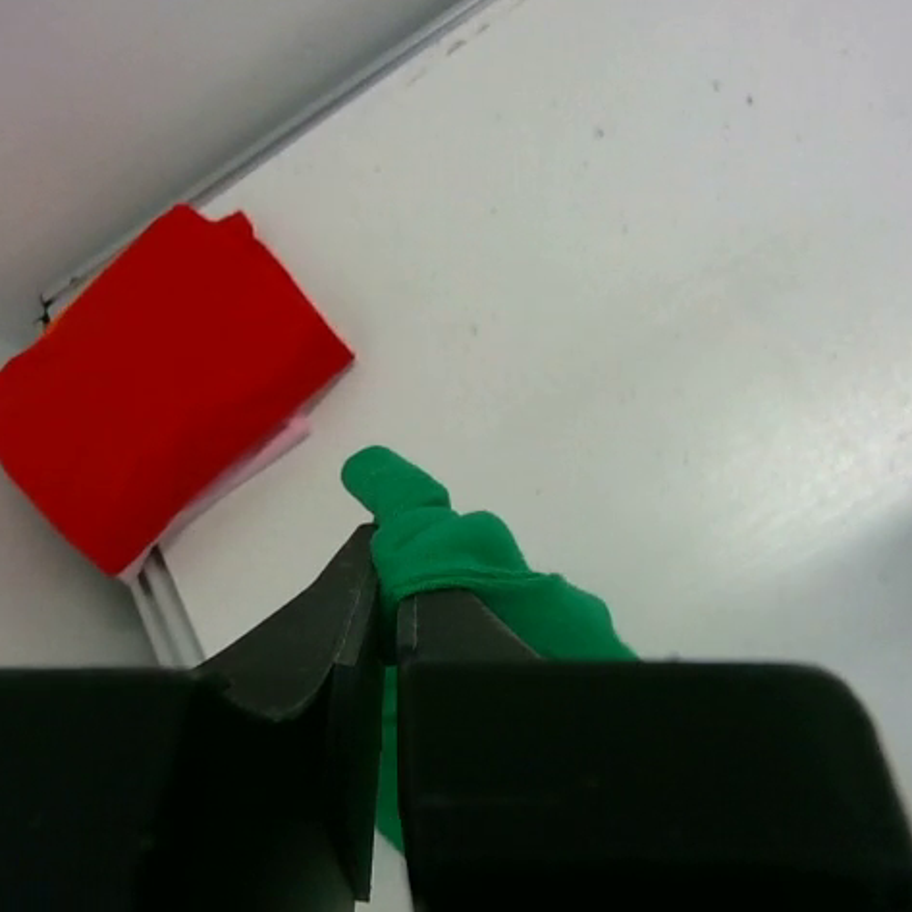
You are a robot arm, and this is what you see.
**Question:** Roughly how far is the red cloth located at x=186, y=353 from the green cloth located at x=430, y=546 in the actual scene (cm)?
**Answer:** around 46.9 cm

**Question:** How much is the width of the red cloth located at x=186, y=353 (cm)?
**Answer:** around 24.8 cm

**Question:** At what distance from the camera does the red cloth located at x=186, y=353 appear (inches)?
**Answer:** around 21.8 in

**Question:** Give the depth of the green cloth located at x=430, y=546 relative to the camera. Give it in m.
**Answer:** around 0.130 m

